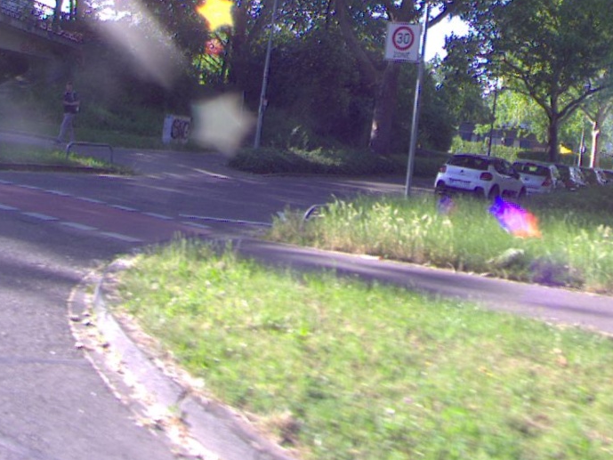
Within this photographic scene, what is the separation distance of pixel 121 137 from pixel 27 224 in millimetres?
20043

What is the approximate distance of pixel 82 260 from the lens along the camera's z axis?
331 inches

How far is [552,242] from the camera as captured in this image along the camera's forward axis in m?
11.0

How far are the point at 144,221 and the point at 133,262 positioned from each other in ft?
13.3

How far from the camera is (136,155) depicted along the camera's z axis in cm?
2607

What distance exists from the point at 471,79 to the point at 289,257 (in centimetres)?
5473

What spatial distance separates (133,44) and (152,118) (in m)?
3.28

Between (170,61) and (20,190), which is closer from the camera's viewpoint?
(20,190)

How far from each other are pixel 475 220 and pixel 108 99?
2636cm

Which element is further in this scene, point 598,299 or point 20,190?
point 20,190

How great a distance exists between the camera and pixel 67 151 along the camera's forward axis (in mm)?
22071

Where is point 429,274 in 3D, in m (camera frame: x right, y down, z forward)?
(1.35, 0.46, 9.72)

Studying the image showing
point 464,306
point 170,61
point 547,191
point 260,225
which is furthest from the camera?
point 170,61

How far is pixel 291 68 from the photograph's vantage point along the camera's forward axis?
151 ft

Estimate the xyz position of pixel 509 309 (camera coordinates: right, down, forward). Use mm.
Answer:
(1820, 674, 7963)

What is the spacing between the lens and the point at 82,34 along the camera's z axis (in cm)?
3778

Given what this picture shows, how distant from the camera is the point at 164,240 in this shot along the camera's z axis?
1046cm

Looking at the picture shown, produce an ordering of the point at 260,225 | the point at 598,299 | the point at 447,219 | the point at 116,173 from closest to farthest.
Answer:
1. the point at 598,299
2. the point at 447,219
3. the point at 260,225
4. the point at 116,173

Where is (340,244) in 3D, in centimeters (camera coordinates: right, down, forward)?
(43, 16, 1120)

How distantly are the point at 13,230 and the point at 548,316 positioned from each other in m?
5.57

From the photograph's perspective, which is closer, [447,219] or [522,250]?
[522,250]

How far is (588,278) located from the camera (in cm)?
965

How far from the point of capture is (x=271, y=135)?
131ft
